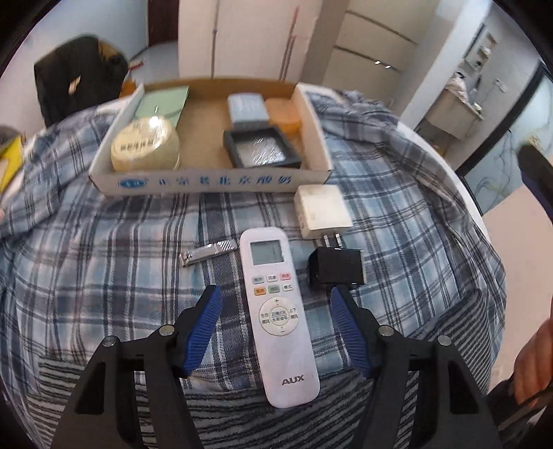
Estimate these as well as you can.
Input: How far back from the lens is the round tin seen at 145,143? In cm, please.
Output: around 15.2 cm
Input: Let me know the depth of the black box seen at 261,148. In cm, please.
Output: around 21.9 cm
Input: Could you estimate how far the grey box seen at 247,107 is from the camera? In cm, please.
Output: around 23.9 cm
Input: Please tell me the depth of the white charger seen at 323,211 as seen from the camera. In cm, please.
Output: around 18.8 cm
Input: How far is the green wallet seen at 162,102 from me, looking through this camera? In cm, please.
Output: around 21.2 cm
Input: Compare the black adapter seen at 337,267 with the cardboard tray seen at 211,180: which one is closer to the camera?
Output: the black adapter
